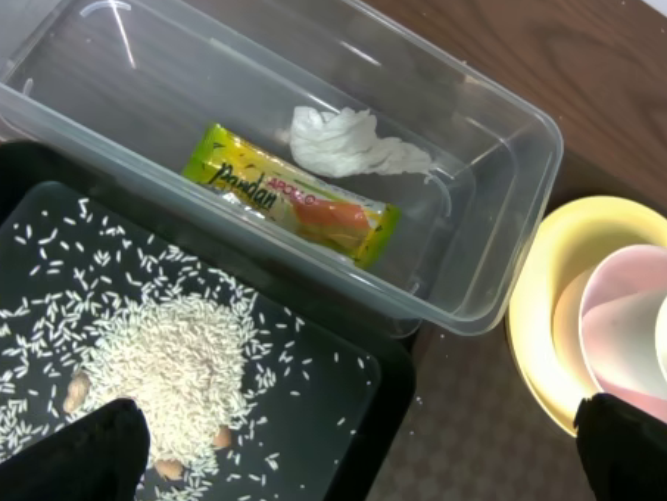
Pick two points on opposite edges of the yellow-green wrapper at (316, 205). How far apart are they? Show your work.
Physical size ≈ 13.3 cm
Edges: (199, 146), (387, 241)
Size in the image = √((387 - 199)² + (241 - 146)²) = 211 px
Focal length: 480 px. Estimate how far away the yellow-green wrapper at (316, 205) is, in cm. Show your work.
Distance from the camera = focal length × physical size / size in the image = 480 × 13.3 / 211 = 30.3 cm
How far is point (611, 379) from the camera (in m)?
0.308
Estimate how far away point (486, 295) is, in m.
0.241
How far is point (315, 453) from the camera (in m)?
0.297
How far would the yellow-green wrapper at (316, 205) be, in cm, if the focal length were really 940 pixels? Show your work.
Distance from the camera = focal length × physical size / size in the image = 940 × 13.3 / 211 = 59.3 cm
